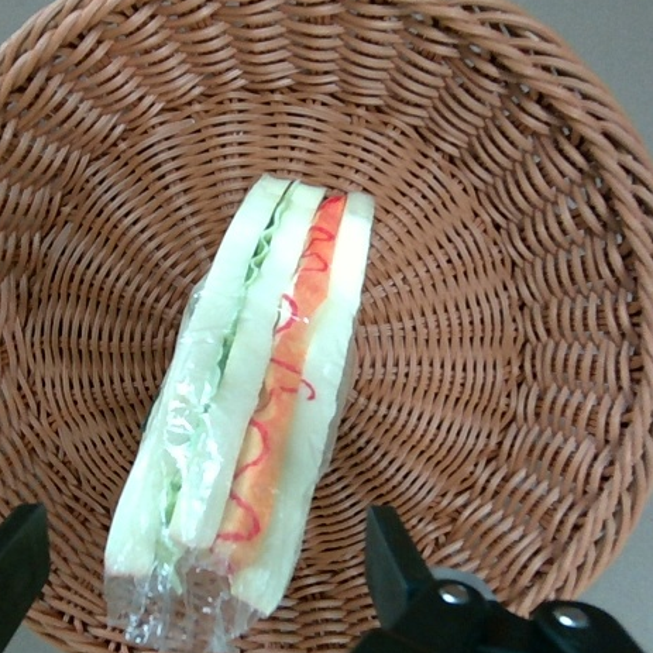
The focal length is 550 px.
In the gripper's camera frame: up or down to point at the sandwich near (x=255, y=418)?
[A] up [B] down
A
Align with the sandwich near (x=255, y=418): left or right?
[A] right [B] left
A
